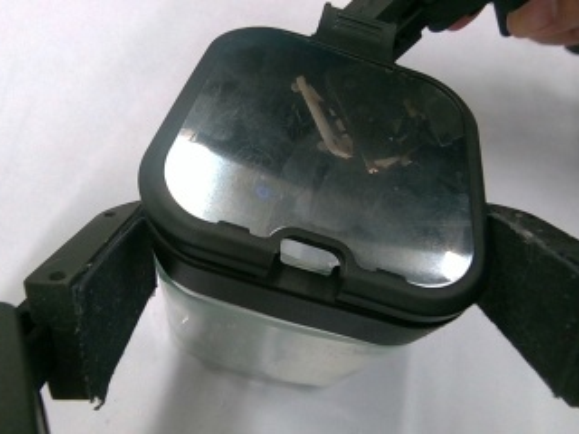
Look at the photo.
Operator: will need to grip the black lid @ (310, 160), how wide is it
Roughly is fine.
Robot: 7 cm
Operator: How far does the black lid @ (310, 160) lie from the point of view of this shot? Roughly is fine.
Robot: 8 cm
